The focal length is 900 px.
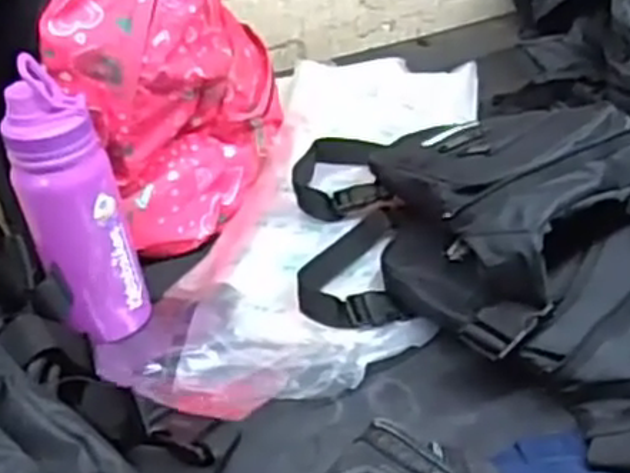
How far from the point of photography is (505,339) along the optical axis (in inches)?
26.79

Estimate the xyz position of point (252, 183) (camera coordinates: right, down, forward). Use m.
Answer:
(-0.063, -0.054, 0.954)

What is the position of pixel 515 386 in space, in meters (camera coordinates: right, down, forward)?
(0.164, 0.122, 0.714)

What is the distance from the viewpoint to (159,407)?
72.9 centimetres

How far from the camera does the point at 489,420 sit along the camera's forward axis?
0.691 meters

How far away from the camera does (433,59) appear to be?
131.0 centimetres

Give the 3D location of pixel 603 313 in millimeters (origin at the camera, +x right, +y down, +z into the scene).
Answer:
(228, 61, 688)

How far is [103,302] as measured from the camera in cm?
82.5

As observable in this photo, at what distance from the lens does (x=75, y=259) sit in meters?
0.791

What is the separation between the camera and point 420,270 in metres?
0.788

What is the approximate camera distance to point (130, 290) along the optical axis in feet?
2.697

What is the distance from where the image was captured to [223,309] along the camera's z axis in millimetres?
820
